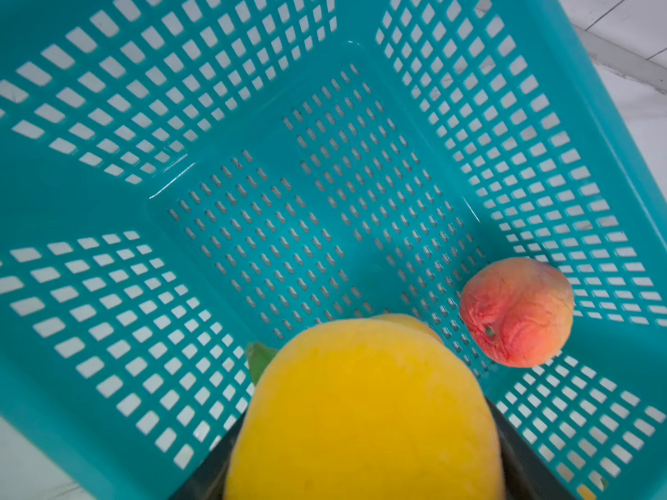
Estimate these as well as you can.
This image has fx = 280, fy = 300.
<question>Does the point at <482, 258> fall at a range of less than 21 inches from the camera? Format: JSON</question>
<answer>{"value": true}</answer>
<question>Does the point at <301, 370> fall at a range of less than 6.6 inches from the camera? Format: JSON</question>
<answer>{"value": true}</answer>
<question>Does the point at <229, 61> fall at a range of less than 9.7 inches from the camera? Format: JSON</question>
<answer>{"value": true}</answer>
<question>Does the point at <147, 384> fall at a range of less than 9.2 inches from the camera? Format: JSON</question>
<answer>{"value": true}</answer>
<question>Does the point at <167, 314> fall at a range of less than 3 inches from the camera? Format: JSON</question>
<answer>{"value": false}</answer>
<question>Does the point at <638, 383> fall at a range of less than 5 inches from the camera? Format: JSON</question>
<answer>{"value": false}</answer>
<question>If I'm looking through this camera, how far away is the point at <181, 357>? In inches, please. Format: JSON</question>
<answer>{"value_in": 6.5}</answer>
